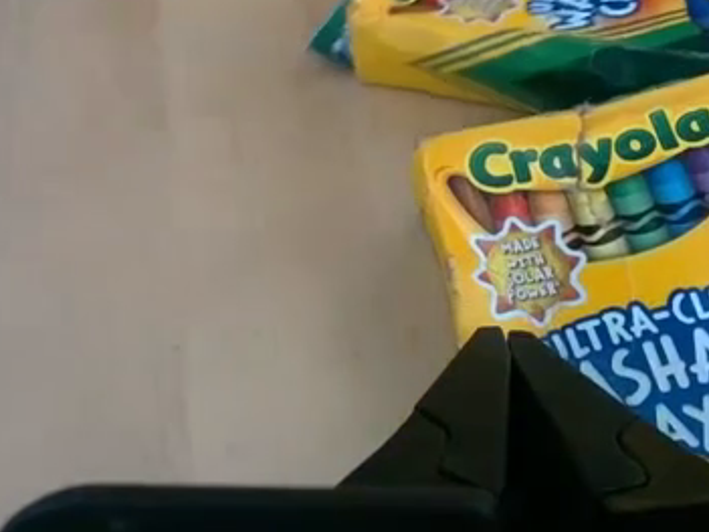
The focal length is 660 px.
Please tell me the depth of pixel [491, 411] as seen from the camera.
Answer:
0.074 meters
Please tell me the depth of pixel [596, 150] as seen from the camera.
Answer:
0.142 meters
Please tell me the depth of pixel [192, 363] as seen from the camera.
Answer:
0.141 meters
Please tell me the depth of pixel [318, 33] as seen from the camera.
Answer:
0.198 meters
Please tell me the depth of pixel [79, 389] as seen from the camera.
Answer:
0.142 meters
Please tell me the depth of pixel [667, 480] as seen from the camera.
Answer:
0.058 meters
